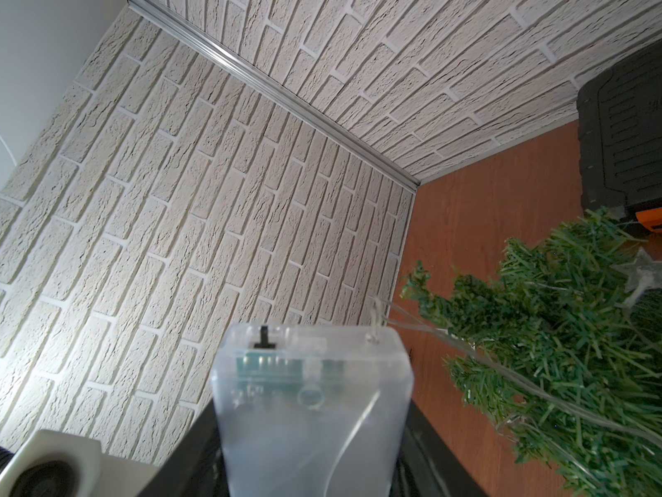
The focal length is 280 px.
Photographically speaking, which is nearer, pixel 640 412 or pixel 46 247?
pixel 640 412

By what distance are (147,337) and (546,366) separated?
70.9 cm

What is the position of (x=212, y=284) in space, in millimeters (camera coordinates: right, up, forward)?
(-303, -84, 685)

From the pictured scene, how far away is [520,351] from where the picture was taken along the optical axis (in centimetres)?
21.7

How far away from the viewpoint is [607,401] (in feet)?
0.598

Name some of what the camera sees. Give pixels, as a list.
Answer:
- clear star (644, 274)

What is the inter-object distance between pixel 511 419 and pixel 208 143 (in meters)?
0.770

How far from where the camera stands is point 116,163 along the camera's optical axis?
2.001 ft

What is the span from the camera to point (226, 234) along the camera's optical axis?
71.2 cm

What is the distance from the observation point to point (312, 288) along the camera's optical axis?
0.808m

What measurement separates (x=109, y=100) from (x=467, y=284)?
2.697 feet

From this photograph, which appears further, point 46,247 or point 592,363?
point 46,247

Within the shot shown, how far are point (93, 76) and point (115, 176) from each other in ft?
0.737

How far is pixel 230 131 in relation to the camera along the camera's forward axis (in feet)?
2.431

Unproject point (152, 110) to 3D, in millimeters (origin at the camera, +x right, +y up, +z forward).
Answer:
(-445, 318, 655)

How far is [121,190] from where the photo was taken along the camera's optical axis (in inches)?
23.98

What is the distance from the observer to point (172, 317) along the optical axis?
25.13 inches

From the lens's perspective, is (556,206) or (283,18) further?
(283,18)
